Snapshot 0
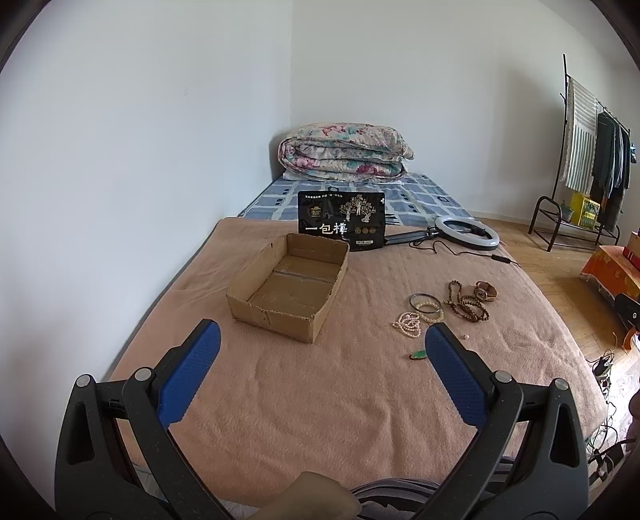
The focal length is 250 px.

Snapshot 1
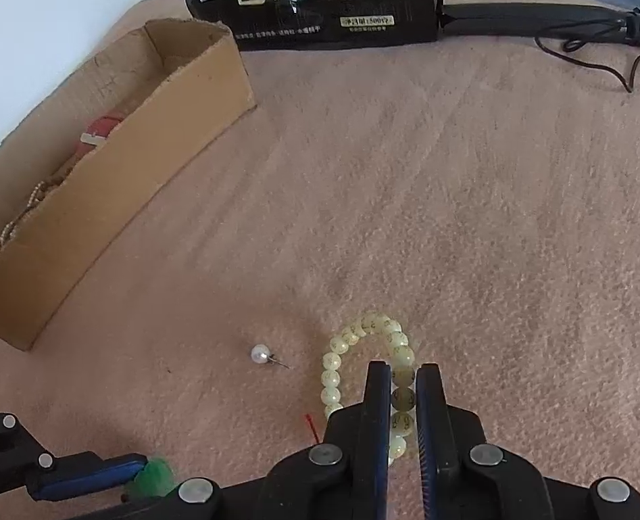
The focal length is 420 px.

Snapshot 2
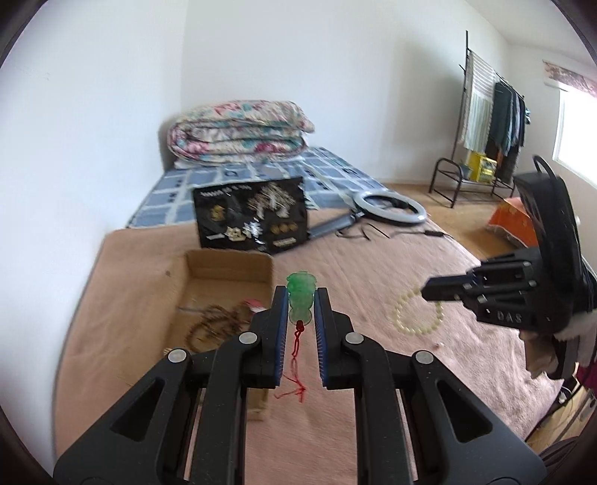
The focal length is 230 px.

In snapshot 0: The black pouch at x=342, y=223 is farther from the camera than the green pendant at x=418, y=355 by 11.1 inches.
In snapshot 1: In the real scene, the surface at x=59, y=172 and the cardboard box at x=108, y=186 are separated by 6.0 inches, point to point.
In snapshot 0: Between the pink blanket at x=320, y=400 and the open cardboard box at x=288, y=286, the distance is 10.1 inches.
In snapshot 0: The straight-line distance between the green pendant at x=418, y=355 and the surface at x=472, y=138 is 72.5 inches.
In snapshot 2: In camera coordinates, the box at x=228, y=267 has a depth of 15.3 inches.
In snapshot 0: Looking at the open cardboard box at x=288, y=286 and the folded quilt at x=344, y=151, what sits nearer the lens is the open cardboard box.
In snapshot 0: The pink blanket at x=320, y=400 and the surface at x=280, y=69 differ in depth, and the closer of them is the pink blanket at x=320, y=400.
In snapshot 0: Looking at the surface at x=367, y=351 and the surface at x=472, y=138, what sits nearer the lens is the surface at x=367, y=351.
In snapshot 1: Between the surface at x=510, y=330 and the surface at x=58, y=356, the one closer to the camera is the surface at x=510, y=330.
